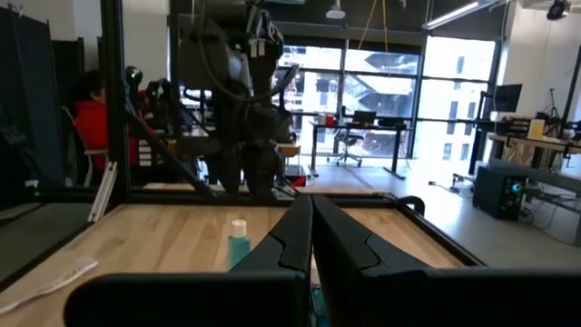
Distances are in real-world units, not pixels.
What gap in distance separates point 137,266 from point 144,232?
12.5 centimetres

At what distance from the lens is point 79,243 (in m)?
0.54

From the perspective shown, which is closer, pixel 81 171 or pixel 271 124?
pixel 271 124

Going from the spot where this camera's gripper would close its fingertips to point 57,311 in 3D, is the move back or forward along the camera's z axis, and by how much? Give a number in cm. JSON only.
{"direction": "forward", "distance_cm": 26.9}

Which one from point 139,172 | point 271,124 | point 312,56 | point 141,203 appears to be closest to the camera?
point 271,124

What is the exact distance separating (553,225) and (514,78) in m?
2.83

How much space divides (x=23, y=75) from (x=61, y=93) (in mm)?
523

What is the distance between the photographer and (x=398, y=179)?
3914mm

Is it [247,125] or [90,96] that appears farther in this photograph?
[90,96]

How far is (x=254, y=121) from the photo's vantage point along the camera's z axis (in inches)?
15.58

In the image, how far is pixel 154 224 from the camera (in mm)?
627

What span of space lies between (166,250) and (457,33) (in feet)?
17.21

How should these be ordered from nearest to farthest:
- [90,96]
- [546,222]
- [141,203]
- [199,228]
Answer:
[199,228] < [141,203] < [90,96] < [546,222]

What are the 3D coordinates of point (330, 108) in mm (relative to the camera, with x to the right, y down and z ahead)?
(646, -798, 4540)

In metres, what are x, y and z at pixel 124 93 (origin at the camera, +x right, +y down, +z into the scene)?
(-0.381, -0.157, 0.684)

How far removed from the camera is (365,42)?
4.37 meters

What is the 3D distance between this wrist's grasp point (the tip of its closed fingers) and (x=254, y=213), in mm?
631

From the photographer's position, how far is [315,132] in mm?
4144

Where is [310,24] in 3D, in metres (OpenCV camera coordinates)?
(0.301, -1.926, 4.163)

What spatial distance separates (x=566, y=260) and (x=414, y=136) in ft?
9.11

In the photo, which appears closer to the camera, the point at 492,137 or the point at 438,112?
the point at 492,137

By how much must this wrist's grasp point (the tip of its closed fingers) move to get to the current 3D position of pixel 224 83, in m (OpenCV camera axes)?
(-0.083, -0.106, 0.224)

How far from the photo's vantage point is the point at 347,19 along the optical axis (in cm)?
422.0

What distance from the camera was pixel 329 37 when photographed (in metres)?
4.26

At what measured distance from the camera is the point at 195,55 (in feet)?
1.07

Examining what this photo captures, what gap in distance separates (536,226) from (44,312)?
355.5cm

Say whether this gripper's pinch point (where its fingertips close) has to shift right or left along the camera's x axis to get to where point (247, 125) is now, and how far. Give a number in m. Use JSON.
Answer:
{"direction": "left", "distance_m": 0.066}
